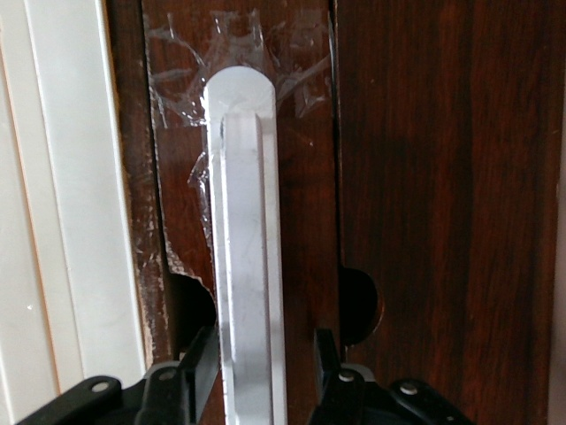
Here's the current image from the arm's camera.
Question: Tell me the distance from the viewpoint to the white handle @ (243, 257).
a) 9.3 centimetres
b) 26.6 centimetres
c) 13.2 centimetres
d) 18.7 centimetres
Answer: c

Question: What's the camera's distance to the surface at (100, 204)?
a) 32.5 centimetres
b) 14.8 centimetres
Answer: b

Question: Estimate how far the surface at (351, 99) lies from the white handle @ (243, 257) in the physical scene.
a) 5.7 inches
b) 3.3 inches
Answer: b

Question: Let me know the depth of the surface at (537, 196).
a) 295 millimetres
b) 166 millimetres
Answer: b

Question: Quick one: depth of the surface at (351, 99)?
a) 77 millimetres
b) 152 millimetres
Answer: b

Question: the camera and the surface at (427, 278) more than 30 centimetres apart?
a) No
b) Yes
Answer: a

